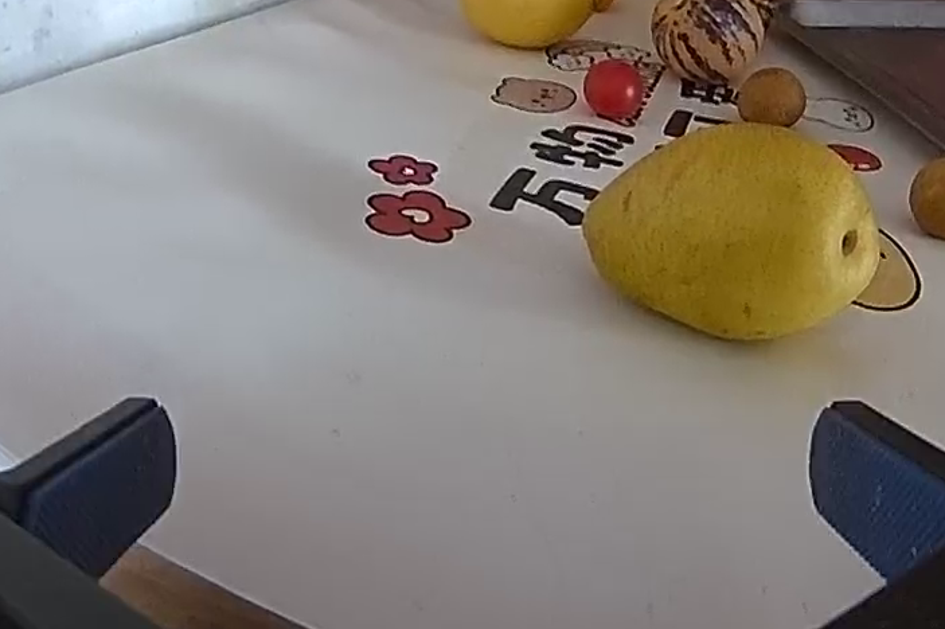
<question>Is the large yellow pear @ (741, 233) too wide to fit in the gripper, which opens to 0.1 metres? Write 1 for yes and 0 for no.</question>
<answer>0</answer>
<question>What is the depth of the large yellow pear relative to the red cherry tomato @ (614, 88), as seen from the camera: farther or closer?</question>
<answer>Closer.</answer>
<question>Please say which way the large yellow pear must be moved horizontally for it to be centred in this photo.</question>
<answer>Left.</answer>
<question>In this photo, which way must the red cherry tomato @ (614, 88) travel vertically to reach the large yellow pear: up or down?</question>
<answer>Down.</answer>
